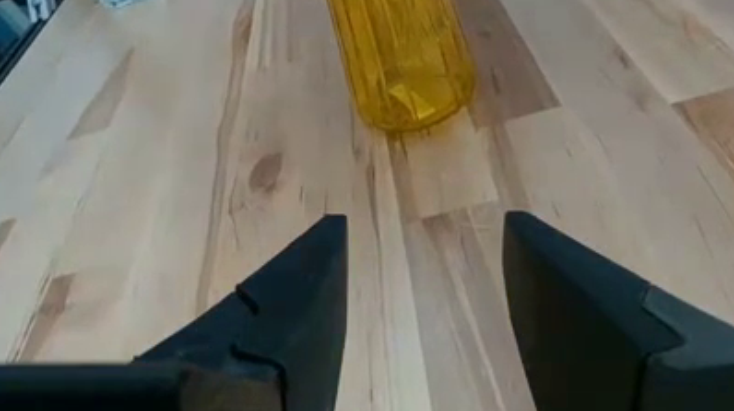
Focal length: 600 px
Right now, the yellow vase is 7.1 inches from the gripper tips.
